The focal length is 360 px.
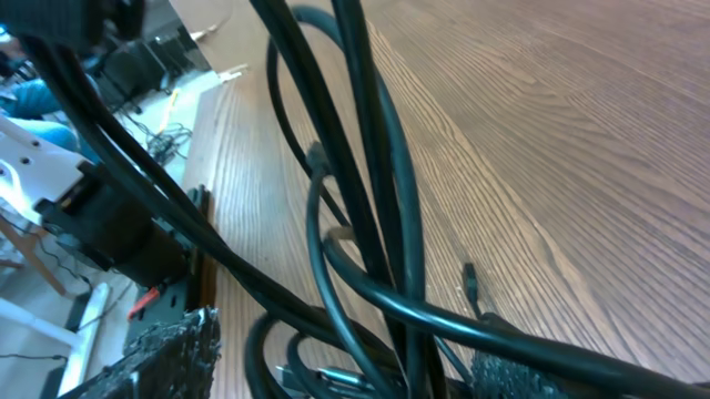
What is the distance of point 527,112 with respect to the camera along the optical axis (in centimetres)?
43.9

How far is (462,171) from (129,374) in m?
0.392

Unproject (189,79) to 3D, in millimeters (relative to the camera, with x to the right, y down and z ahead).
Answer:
(-1573, -1145, 3459)

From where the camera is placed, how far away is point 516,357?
0.071 m

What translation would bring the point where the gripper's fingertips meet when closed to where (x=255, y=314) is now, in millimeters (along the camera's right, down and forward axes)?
(-101, 87, 282)

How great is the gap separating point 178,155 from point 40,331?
127.8 centimetres

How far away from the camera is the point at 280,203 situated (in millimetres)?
483

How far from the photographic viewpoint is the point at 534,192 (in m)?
0.361

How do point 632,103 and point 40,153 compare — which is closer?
point 40,153

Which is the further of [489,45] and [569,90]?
[489,45]

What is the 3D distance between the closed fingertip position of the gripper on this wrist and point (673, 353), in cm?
27.1

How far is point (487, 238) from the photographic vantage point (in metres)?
0.345

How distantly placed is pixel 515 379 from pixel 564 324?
244mm

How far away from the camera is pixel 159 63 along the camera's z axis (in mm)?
3443

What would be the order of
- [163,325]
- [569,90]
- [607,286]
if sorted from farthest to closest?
1. [569,90]
2. [163,325]
3. [607,286]

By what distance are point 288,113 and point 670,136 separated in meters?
0.520

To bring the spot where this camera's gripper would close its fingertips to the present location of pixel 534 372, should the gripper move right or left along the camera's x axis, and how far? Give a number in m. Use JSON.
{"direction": "right", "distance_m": 0.034}

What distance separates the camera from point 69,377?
4.693ft

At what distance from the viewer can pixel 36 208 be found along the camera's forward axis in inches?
11.88

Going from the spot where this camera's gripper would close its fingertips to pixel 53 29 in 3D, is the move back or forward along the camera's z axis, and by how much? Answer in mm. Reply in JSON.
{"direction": "back", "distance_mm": 27}

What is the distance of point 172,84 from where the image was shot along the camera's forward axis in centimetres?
351.6

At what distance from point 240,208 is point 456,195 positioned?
0.293 metres

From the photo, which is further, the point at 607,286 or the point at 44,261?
the point at 44,261

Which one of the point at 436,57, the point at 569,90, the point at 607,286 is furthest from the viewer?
the point at 436,57

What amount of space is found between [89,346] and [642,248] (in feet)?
6.350

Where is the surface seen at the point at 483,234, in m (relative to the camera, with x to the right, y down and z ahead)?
(0.127, 0.036, 0.349)

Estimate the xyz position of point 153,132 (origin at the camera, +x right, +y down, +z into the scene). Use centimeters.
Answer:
(-160.3, -52.8, 289.3)
